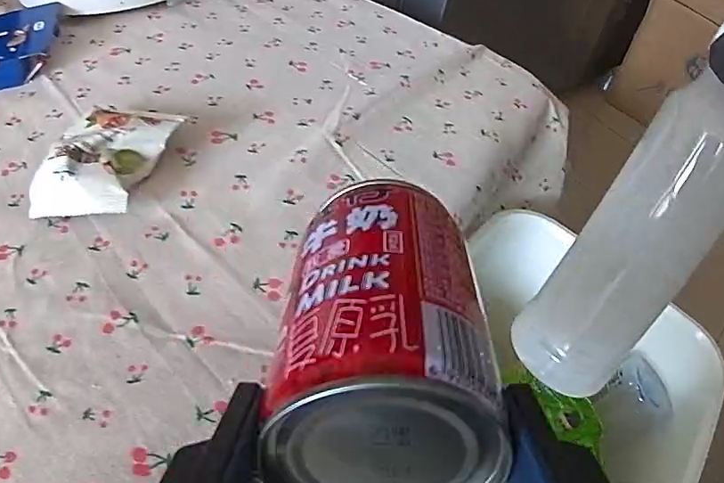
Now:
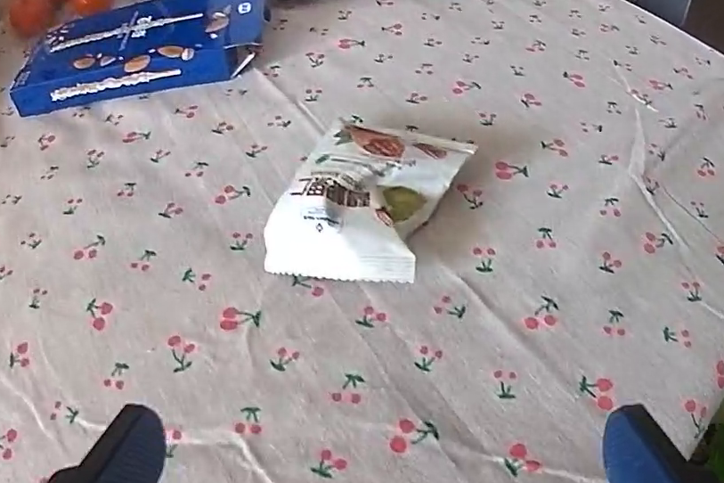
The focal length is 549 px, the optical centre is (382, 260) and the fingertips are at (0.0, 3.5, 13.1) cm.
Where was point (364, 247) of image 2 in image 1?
[92, 189]
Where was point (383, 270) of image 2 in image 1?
[104, 205]
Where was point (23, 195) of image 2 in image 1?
out of view
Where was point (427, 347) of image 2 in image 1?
[137, 261]
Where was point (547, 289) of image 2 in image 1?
[235, 218]
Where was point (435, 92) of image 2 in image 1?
[176, 84]
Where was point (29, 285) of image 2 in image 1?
out of view
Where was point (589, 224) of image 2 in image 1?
[278, 170]
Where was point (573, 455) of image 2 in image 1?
[241, 333]
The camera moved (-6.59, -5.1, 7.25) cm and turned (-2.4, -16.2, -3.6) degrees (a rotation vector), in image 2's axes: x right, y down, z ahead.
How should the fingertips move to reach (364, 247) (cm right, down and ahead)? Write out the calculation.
In image 1: (92, 189)
Lens distortion: too large to triangulate
Depth ≈ 22.1 cm
Right of the camera = (x − centre x) × depth / focal length = (364 − 382) × 22.1 / 549 = -0.7 cm
Down from the camera = (y − centre y) × depth / focal length = (247 − 260) × 22.1 / 549 = -0.5 cm
Offset = (right, down, depth) − fingertips = (-0.7, -0.5, 22.1) − (0.0, 3.5, 13.1) = (-0.7, -4.0, 9.0) cm
Between the fingers? no
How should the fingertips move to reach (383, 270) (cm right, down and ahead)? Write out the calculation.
In image 1: (104, 205)
Lens distortion: too large to triangulate
Depth ≈ 22.4 cm
Right of the camera = (x − centre x) × depth / focal length = (383 − 382) × 22.4 / 549 = 0.0 cm
Down from the camera = (y − centre y) × depth / focal length = (270 − 260) × 22.4 / 549 = 0.4 cm
Offset = (right, down, depth) − fingertips = (0.0, 0.4, 22.4) − (0.0, 3.5, 13.1) = (0.0, -3.1, 9.3) cm
Between the fingers? no
